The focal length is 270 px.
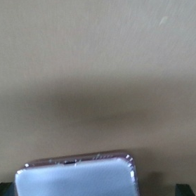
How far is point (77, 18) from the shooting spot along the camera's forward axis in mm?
167

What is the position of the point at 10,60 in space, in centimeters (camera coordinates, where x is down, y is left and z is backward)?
(-2.4, 5.6, -17.6)

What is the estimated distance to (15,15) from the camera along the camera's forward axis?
6.75 inches

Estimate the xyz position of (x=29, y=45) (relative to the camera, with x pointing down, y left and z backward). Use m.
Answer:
(-0.033, 0.043, -0.173)

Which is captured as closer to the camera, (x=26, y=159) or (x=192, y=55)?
(x=192, y=55)

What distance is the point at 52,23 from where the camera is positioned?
0.556 ft

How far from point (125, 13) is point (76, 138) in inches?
3.36

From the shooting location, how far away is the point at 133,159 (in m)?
0.177

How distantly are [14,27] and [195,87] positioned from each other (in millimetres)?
119

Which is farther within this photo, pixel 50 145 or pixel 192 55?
pixel 50 145

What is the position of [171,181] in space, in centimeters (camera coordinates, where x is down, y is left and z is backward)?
(5.4, -4.8, -17.7)

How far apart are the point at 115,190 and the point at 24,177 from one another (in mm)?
55

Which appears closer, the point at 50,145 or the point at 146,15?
the point at 146,15

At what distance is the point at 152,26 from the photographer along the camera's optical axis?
162 millimetres

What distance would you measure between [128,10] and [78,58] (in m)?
0.043

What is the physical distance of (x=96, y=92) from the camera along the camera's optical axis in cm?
17.3

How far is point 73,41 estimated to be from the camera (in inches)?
6.67

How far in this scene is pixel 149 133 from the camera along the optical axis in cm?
17.3

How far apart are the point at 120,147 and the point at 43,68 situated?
7.1 cm

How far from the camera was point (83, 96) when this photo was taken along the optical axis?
6.86 inches
